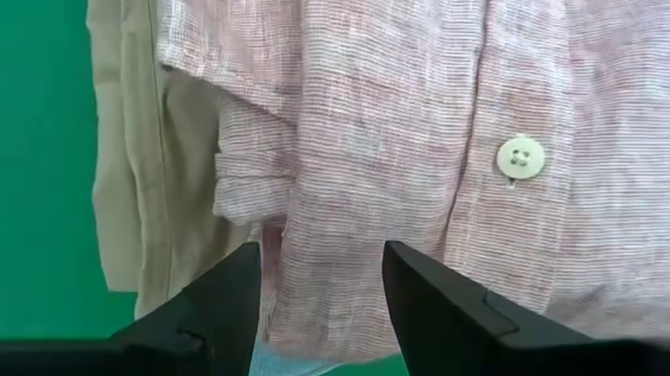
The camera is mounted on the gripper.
- Judging by the image, how wide do you think the white button is?
- About 1.5 cm.
